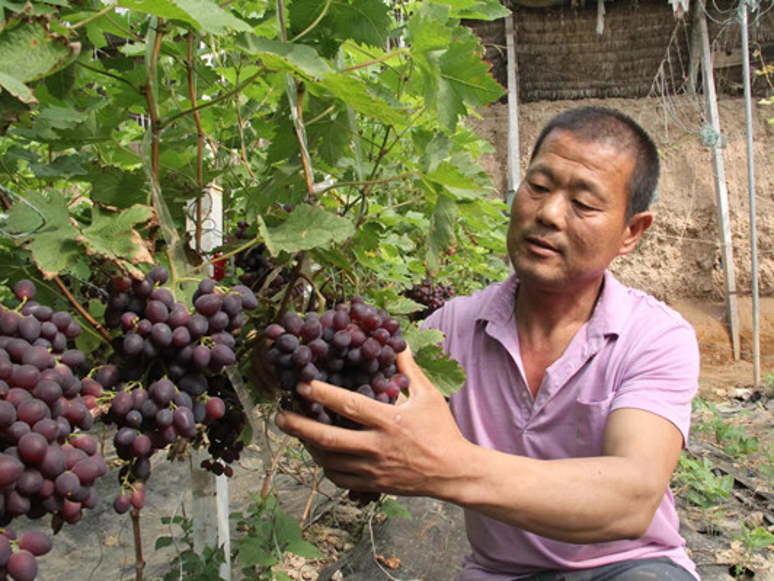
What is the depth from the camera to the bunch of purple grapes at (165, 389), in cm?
99.2
